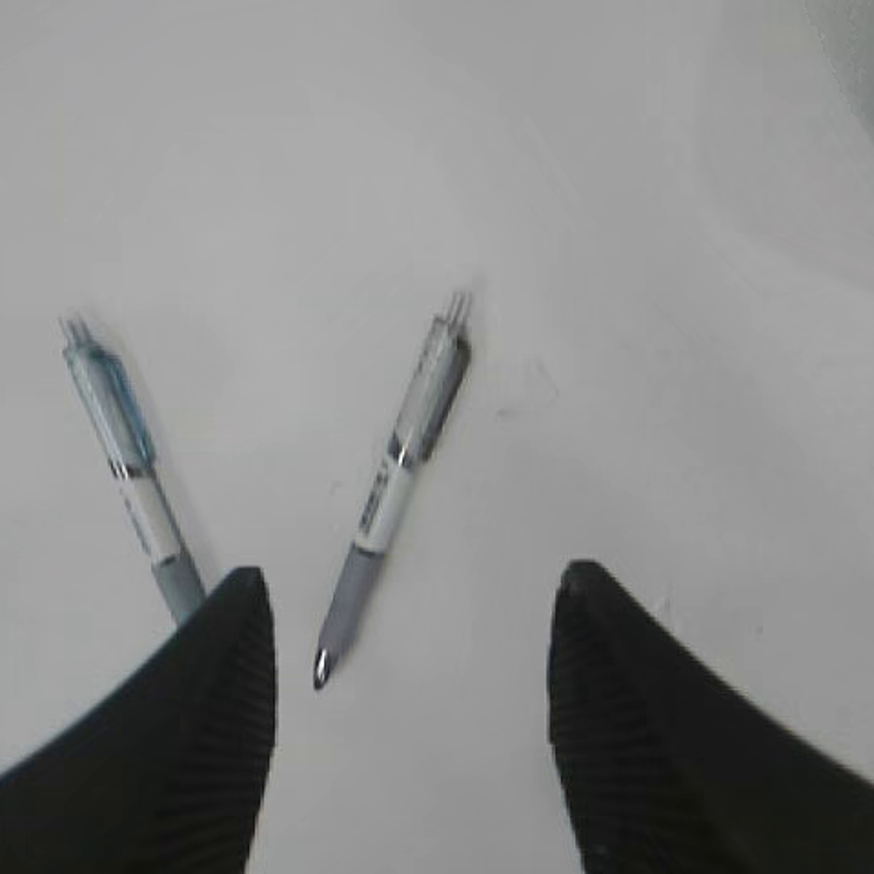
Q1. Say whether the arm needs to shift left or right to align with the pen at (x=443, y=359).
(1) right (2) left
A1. (1) right

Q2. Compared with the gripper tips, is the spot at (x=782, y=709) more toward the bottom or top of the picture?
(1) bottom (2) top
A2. (1) bottom

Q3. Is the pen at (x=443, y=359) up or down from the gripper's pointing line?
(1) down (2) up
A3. (1) down

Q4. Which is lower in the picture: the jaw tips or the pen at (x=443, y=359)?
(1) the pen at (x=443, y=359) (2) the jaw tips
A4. (2) the jaw tips

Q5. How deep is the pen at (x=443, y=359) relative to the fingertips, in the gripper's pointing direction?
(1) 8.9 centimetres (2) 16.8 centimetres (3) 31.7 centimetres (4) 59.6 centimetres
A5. (2) 16.8 centimetres

